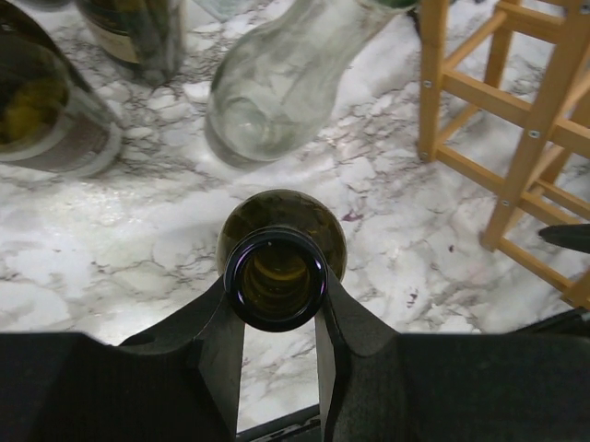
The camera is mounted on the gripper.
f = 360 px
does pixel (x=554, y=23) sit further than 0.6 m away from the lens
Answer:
Nope.
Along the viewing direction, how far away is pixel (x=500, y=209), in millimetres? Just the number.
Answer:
389
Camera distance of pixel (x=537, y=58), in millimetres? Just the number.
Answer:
485
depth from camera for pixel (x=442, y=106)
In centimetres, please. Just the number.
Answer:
44.7
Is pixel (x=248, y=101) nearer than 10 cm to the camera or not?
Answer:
Nope.
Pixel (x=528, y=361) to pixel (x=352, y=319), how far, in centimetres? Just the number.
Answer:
5.6
